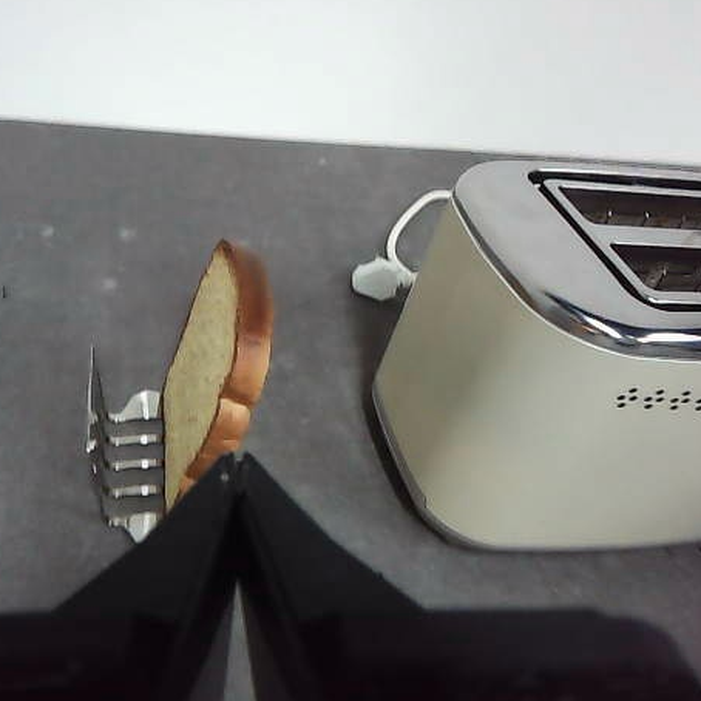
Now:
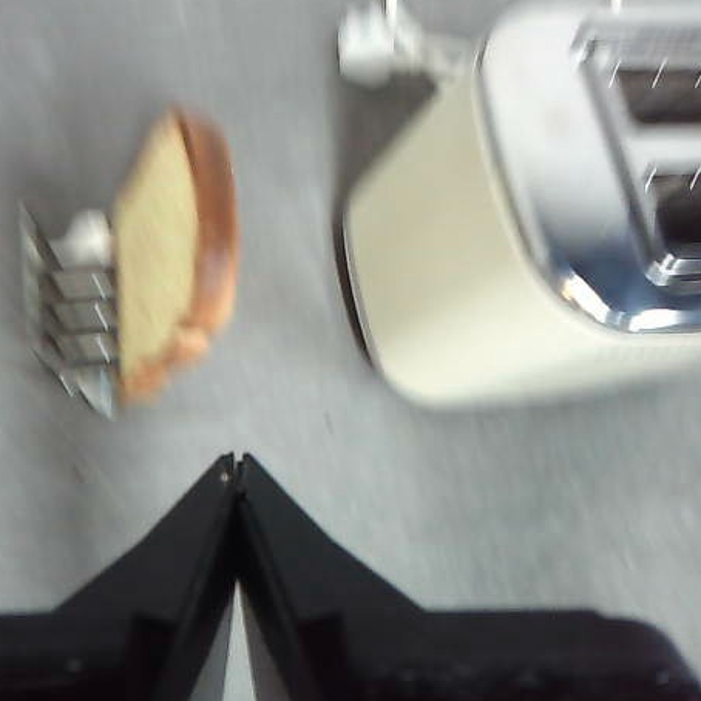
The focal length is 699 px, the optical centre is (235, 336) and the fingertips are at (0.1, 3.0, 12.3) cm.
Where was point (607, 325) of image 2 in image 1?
[620, 346]
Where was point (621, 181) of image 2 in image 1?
[593, 250]
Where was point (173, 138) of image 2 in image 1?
[219, 260]
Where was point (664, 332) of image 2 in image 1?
[677, 347]
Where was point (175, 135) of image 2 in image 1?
[220, 257]
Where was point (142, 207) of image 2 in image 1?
[190, 332]
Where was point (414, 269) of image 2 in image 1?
[438, 378]
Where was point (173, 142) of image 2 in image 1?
[219, 262]
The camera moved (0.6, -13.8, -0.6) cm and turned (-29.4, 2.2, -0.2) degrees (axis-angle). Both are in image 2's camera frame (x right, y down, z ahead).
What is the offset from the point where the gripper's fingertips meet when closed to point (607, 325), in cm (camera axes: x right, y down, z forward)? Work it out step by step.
In image 1: (620, 346)
Lens distortion: small
Without the rotation = (620, 346) rotated by (29.4, -2.2, 0.2) degrees = (635, -39)
Parallax in y = -39 - 325 = -364 px
Pixels from centre = -39 - 336 = -375 px
Depth = (focal length × move down - pixels from centre × move ahead) / parallax = (699 × (-13.8) - (-375) × (-0.6)) / (-364) = (-9646.2 - 225) / (-364) = -9871.2 / (-364) = 27.1 cm
Right of the camera = (x - centre x) × depth / focal length = (607 - 235) × 27.1 / 699 = 14.4 cm
Down from the camera = (y - centre y) × depth / focal length = (325 - 336) × 27.1 / 699 = -0.4 cm
From the fingertips = (right, down, depth) - fingertips = (14.4, -0.4, 27.1) - (0.1, 3.0, 12.3) = (14.3, -3.4, 14.8) cm
If I closed now, would that point be between the fingertips? no
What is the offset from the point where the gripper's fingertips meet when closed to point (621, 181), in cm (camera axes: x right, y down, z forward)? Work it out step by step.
In image 1: (593, 250)
Lens distortion: small
Without the rotation = (593, 250) rotated by (29.4, -2.2, 0.2) degrees = (637, -171)
Parallax in y = -171 - 181 = -352 px
Pixels from centre = -171 - 336 = -507 px
Depth = (focal length × move down - pixels from centre × move ahead) / parallax = (699 × (-13.8) - (-507) × (-0.6)) / (-352) = (-9646.2 - 304.2) / (-352) = -9950.4 / (-352) = 28.3 cm
Right of the camera = (x - centre x) × depth / focal length = (621 - 235) × 28.3 / 699 = 15.6 cm
Down from the camera = (y - centre y) × depth / focal length = (181 - 336) × 28.3 / 699 = -6.3 cm
From the fingertips = (right, down, depth) - fingertips = (15.6, -6.3, 28.3) - (0.1, 3.0, 12.3) = (15.5, -9.3, 16.0) cm
If I closed now, would that point be between the fingertips? no
